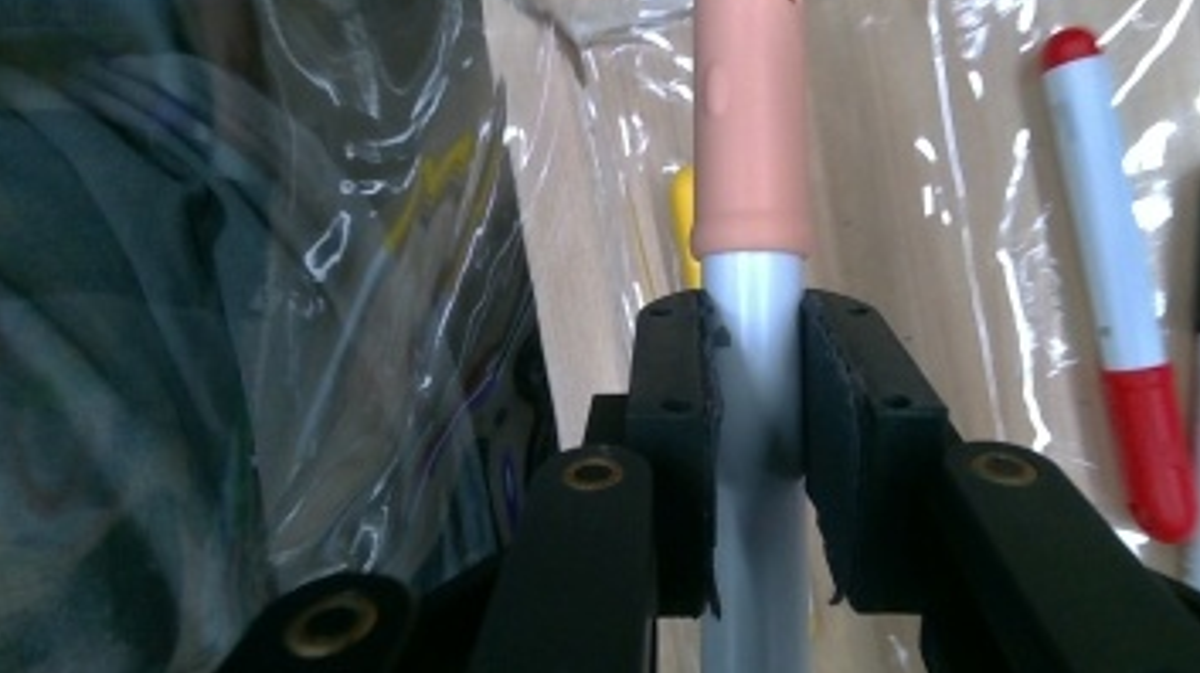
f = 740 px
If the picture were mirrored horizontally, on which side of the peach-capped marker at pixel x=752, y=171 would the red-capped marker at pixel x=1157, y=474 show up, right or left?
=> left
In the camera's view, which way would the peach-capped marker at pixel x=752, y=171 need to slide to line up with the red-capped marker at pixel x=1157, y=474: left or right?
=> right
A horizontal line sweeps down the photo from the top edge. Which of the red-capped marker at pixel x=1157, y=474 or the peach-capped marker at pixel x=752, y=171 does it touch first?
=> the peach-capped marker
